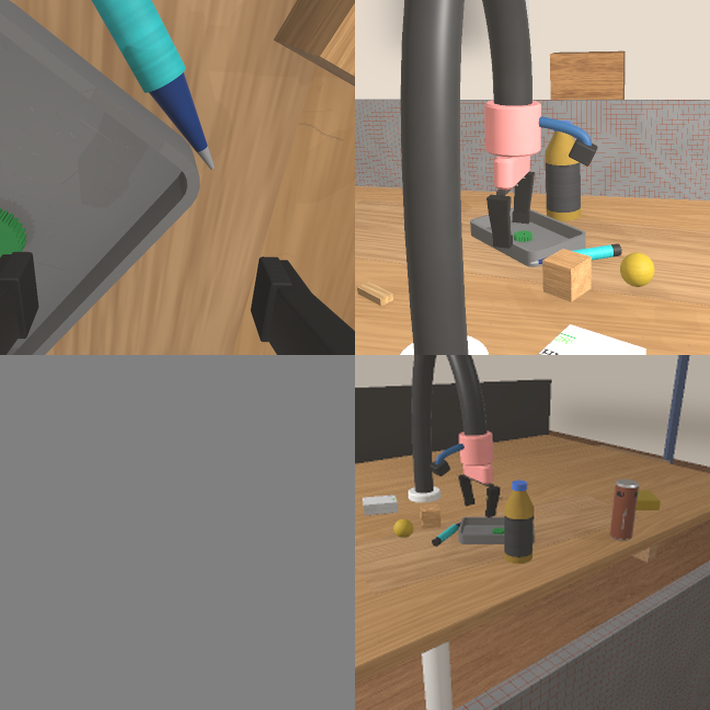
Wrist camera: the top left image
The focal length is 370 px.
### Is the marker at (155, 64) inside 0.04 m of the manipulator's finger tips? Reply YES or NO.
NO

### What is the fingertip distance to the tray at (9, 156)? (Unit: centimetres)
7.6

